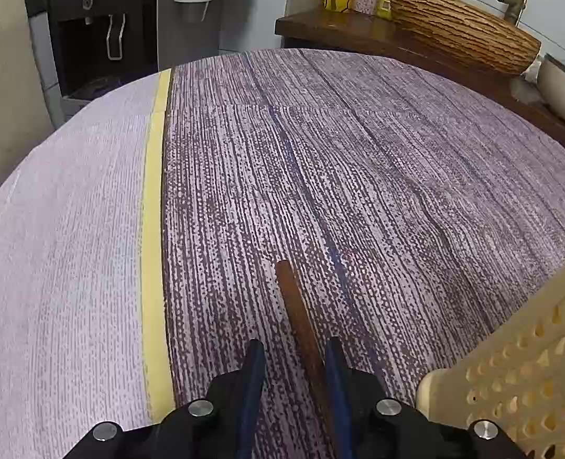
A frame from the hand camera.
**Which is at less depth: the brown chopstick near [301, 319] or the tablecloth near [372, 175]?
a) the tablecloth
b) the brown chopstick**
b

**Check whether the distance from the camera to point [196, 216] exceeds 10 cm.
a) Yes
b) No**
a

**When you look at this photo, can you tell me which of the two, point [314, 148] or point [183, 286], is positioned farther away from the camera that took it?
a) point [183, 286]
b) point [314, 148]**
b

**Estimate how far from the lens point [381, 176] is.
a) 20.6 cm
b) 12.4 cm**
a

